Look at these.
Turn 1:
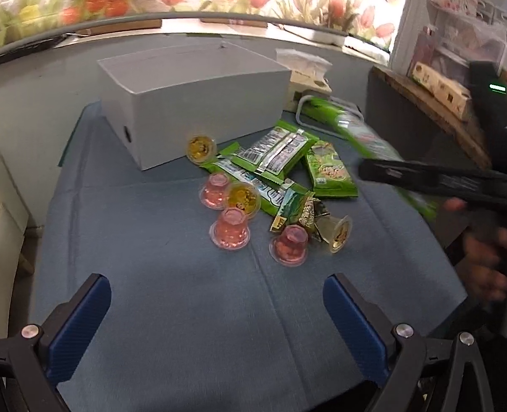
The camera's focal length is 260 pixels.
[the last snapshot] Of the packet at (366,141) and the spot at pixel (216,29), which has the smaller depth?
the packet at (366,141)
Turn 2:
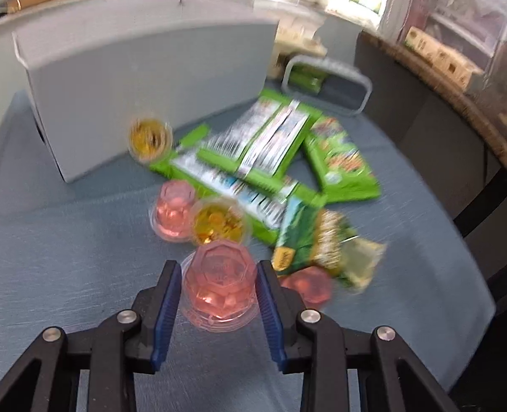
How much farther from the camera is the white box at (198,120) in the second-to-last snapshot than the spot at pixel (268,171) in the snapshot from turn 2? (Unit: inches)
5.4 inches
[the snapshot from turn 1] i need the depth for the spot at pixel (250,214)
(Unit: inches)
around 12.3 inches
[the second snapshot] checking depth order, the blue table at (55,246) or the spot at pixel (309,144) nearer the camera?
the blue table at (55,246)
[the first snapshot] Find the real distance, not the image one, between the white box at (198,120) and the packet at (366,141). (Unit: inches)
around 9.4 inches
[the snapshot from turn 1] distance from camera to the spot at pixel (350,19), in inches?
around 24.0 inches
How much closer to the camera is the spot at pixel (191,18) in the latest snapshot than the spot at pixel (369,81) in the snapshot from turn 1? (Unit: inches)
16.9 inches
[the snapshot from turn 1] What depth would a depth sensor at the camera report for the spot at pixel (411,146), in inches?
around 44.2 inches
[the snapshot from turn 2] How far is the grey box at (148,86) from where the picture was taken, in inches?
around 7.8 inches
